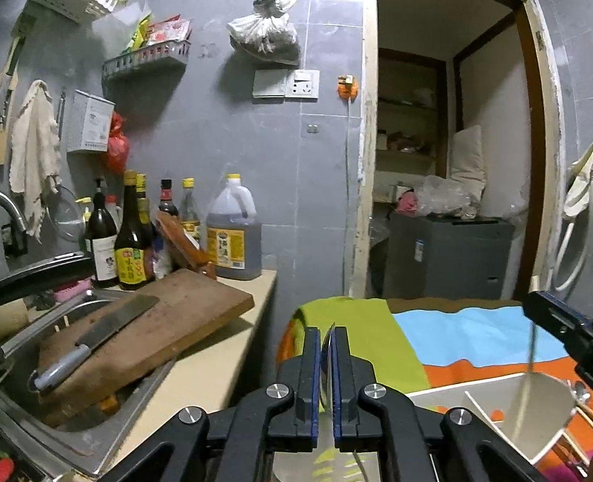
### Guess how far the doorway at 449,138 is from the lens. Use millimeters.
1743 millimeters

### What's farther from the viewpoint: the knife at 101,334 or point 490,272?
point 490,272

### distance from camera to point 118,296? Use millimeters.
505 millimeters

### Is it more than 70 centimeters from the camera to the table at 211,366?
no

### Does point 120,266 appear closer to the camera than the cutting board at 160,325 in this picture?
no

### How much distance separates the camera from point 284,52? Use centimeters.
60.0 centimeters

